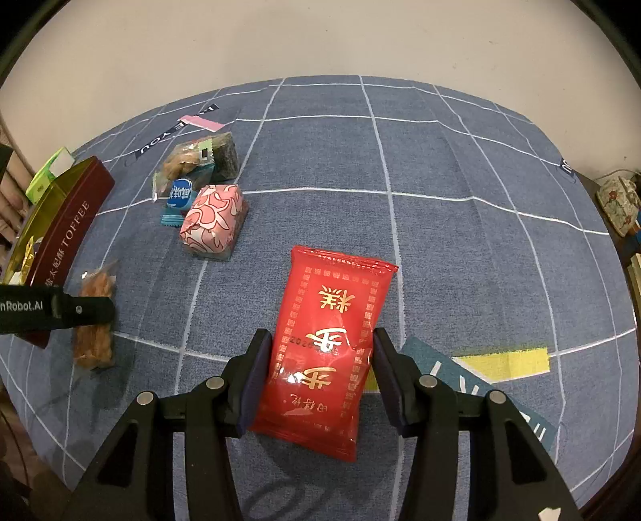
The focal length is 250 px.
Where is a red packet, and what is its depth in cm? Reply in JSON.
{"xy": [335, 293], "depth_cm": 12.3}
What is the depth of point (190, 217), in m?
0.143
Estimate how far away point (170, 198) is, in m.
0.161
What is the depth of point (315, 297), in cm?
12.3
